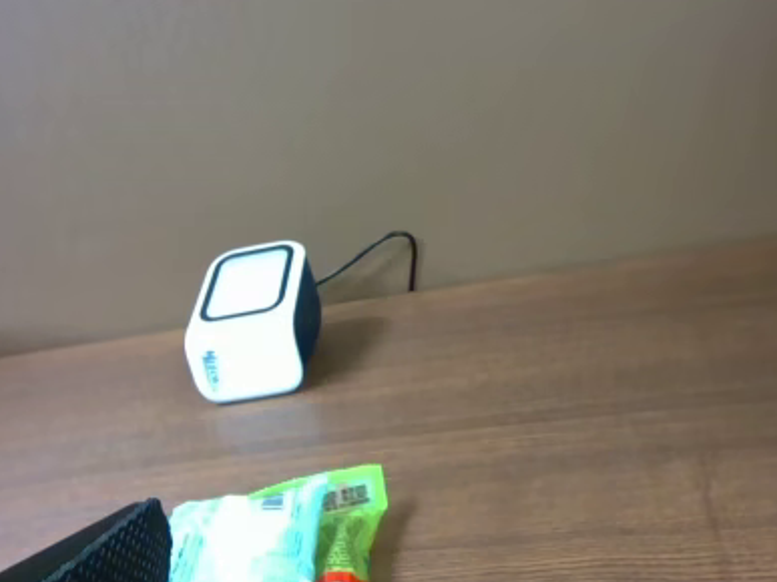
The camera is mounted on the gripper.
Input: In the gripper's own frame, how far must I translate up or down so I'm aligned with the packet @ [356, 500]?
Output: Move 17.2 cm down.
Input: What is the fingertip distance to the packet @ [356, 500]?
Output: Estimated at 27.1 cm.
